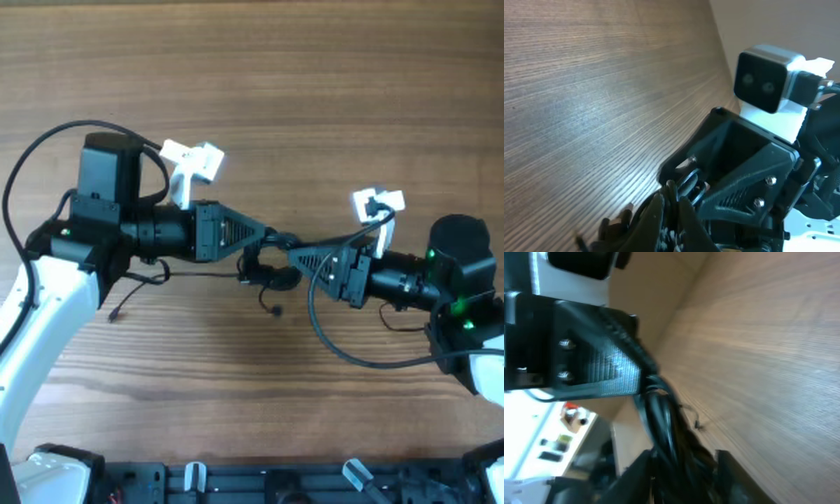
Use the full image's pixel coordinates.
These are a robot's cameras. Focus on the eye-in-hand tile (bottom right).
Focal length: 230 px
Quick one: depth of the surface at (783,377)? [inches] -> roughly 11.1 inches
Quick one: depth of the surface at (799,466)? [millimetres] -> roughly 216 millimetres
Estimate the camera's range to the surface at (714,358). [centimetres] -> roughly 45.5 centimetres
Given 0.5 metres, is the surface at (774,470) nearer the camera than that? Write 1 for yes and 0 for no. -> 1
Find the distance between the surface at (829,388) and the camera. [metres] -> roughly 0.223 metres
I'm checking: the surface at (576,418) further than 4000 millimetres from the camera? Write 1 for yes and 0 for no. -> 0
